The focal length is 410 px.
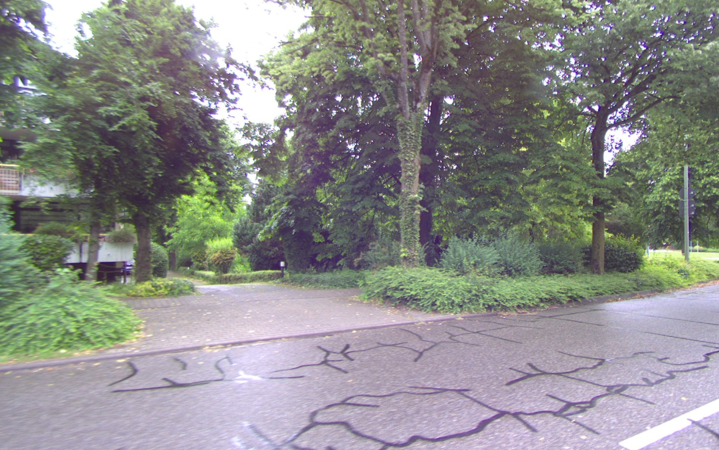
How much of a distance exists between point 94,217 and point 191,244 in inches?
1101

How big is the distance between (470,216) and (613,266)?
6.47m

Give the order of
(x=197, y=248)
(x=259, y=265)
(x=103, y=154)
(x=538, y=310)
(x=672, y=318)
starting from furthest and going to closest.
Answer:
(x=197, y=248)
(x=259, y=265)
(x=103, y=154)
(x=538, y=310)
(x=672, y=318)

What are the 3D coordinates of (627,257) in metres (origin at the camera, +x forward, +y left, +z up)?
(14.90, -9.95, -1.18)

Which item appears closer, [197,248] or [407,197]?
[407,197]

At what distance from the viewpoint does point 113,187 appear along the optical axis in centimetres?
1040

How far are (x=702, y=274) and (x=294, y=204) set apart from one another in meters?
18.5

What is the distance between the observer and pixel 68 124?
339 inches

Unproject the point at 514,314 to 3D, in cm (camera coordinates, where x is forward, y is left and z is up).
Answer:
(926, -359, -199)

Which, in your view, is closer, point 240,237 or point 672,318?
point 672,318

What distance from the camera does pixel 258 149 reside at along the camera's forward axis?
15846 millimetres

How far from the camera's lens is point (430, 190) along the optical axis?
44.0ft

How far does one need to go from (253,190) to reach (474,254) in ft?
56.7

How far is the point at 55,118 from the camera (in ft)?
27.0

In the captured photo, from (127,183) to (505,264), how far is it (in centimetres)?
1113

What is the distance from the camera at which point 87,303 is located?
6260mm

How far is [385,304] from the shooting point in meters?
9.83

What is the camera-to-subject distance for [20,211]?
1959cm

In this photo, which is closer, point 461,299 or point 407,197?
point 461,299

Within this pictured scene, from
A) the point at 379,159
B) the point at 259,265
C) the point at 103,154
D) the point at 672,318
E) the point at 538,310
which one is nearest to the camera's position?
the point at 672,318

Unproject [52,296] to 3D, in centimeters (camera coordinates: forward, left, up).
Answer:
(625, 470, -106)

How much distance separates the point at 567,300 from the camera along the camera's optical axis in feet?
34.8

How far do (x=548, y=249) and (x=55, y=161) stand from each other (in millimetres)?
13052
